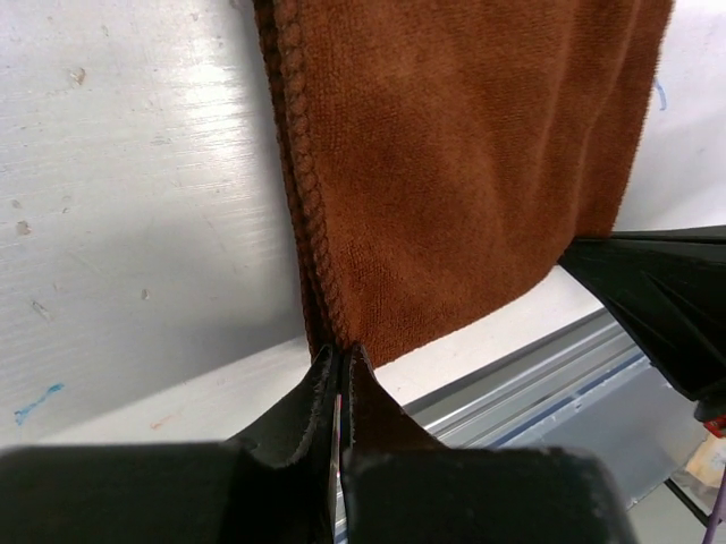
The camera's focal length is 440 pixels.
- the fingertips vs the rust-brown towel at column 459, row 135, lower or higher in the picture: Lower.
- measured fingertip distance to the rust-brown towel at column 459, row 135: 7.9 centimetres.
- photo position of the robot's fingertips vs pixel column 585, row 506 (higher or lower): Higher.
